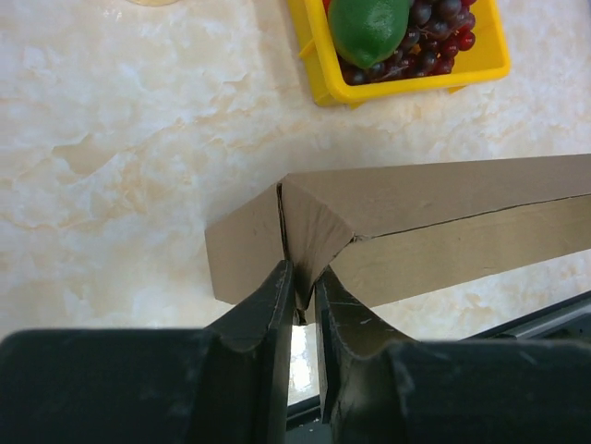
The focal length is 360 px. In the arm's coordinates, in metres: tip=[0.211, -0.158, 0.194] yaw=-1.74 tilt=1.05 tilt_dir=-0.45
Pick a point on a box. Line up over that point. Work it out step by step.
Box: at (487, 62)
Where the gripper would land: (256, 267)
Offset right in the image ~ 0.304 m
Offset up in the image ~ 0.237 m
Image right, in the arm's axes = (cos(yaw), sin(yaw)) = (cos(-1.74), sin(-1.74)) = (-0.168, -0.986)
Image up, in the arm's axes = (-sin(yaw), cos(yaw)) = (0.986, -0.168)
Move = offset right * image right + offset up * image up = 0.304 * (-0.168, -0.986) + 0.237 * (0.986, -0.168) = (0.183, -0.340) m
Target = tip + move = (0.211, -0.158) + (0.183, -0.340) = (0.394, -0.498) m
Distance to move = sqrt(0.183**2 + (-0.340)**2) = 0.386 m
Lined up to begin with (within 0.02 m)? 0.386 >= 0.02, so no
